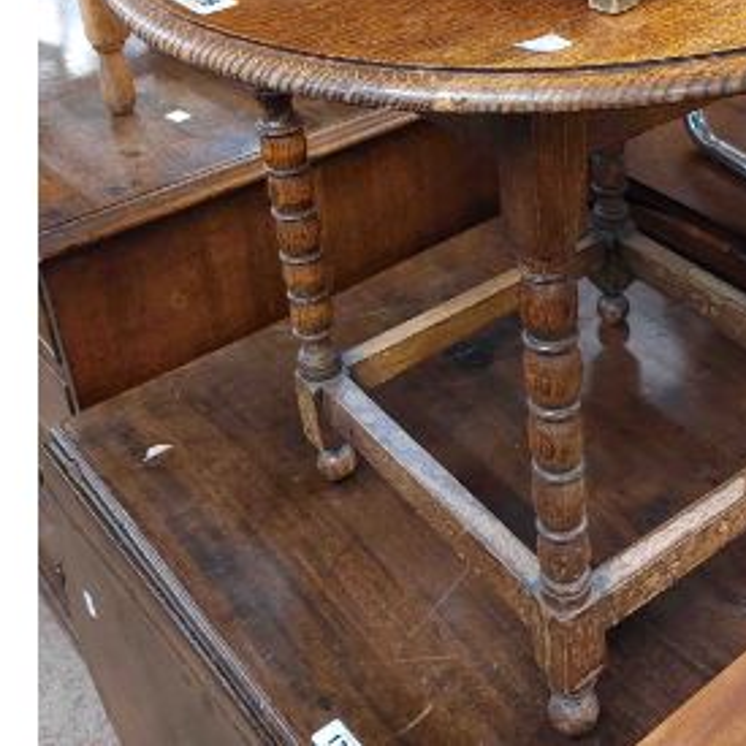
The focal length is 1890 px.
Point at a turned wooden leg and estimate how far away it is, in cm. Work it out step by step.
Position in the image: (554, 397)
Edges: (543, 115), (571, 733)
Size in the image = √((571 − 543)² + (733 − 115)²) = 619 px
True size ≈ 45.1 cm
Distance = focal length × true size ÷ size in the image = 1890 × 45.1 ÷ 619 = 137.7 cm
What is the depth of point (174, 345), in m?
2.014
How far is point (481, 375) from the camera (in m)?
1.986
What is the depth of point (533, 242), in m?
1.330
